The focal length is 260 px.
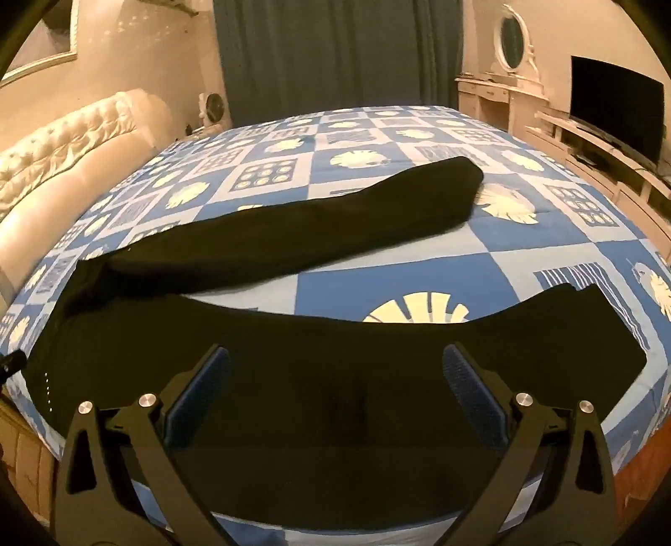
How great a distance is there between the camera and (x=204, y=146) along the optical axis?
1115mm

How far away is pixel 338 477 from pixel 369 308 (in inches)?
5.86

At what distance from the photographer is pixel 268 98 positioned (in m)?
2.349

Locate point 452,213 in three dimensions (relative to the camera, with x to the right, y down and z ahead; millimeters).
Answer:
(155, -77, 314)

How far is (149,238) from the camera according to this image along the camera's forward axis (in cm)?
38.8

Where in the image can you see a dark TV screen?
[617, 109]

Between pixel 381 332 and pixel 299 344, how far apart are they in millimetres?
68

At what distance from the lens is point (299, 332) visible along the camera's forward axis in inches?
8.35

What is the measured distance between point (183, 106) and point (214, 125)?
1.344ft

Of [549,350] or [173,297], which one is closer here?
[549,350]

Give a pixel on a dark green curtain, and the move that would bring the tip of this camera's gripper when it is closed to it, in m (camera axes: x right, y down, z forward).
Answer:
(335,55), offset (-0.006, -2.324, 1.913)

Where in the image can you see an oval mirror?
[511, 38]

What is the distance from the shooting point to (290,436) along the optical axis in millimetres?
147

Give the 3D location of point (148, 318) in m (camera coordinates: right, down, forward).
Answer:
(-0.216, 0.054, 0.237)

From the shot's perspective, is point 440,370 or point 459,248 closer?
point 440,370

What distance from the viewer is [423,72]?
6.979 ft

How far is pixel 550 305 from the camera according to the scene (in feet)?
0.615

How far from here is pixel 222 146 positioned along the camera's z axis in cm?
97.2

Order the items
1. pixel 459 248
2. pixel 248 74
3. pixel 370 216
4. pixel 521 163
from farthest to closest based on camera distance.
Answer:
pixel 248 74 → pixel 521 163 → pixel 370 216 → pixel 459 248

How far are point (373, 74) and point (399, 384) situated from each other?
9.856 feet
